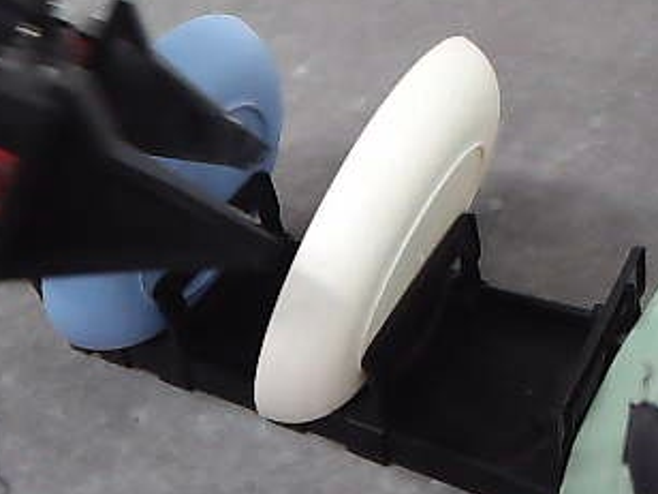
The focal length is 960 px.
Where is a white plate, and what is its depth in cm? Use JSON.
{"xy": [413, 172], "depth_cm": 36.9}
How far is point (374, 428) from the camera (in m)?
0.47
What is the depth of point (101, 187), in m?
0.29
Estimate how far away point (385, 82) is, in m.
0.74
